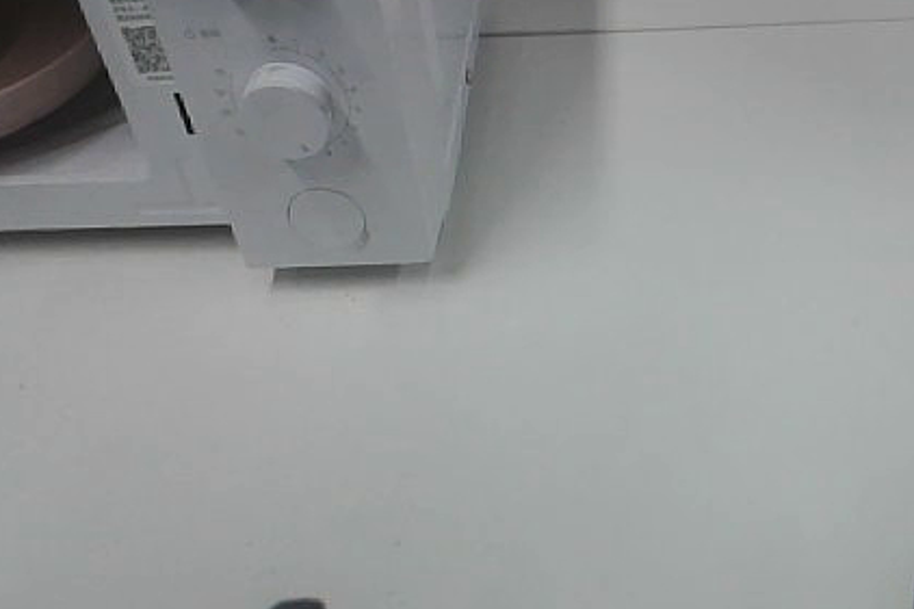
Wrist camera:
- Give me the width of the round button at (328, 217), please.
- 3.3 cm
